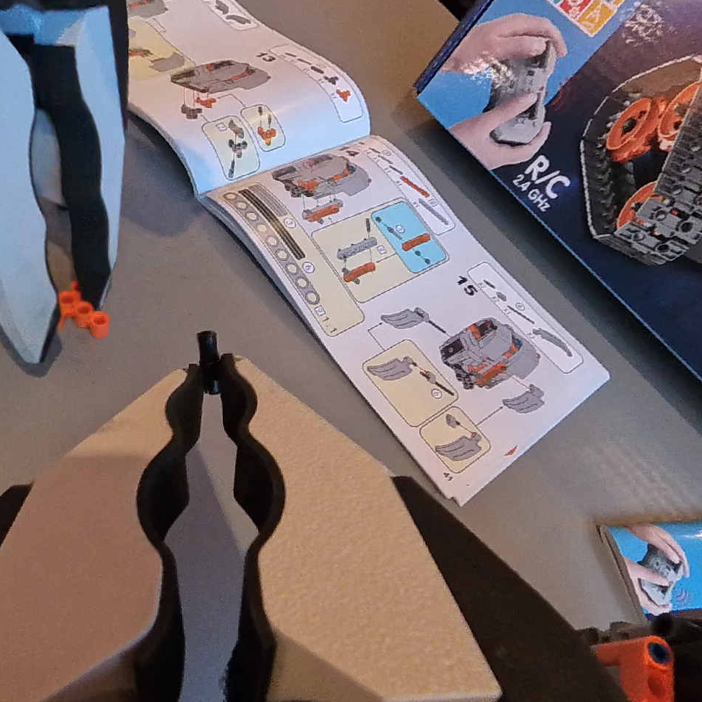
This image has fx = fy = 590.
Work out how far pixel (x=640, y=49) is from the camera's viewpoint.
320 mm
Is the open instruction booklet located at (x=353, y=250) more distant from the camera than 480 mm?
no
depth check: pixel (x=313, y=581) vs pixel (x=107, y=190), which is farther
pixel (x=107, y=190)
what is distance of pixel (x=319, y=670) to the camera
64 mm
